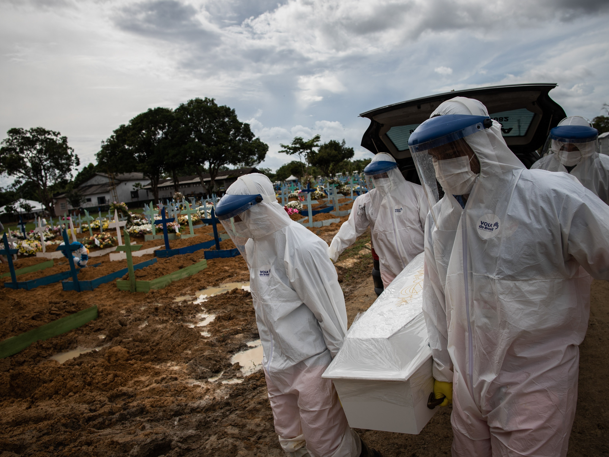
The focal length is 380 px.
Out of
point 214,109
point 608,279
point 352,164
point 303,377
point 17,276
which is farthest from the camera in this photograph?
point 352,164

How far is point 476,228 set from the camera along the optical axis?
4.89 ft

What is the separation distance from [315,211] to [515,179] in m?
14.1

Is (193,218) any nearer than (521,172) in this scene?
No

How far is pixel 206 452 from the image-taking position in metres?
2.55

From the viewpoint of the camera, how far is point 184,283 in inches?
284

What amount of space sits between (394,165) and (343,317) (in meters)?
1.88

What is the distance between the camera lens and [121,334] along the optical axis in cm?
509

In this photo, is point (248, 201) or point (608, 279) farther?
point (248, 201)

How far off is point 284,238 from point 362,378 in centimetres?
92

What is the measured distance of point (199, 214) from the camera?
15.8 m

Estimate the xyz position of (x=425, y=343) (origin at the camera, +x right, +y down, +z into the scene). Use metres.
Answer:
(0.58, 0.55, 1.79)

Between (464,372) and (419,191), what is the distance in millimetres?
2302

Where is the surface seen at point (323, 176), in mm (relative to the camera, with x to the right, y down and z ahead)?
(2035, -5558, 40112)

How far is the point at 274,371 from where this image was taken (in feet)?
6.87

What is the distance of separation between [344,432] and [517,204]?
1.49 metres

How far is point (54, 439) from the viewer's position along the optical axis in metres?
2.83

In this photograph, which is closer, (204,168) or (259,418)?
(259,418)

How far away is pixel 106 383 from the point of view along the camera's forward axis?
3.73m

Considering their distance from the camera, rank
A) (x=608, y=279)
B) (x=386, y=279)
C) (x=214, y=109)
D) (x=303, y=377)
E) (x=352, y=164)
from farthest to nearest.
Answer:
(x=352, y=164), (x=214, y=109), (x=386, y=279), (x=303, y=377), (x=608, y=279)

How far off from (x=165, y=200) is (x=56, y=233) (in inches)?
700

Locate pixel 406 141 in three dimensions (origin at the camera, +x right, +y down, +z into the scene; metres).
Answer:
(0.93, -0.79, 3.43)

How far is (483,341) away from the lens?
1482mm
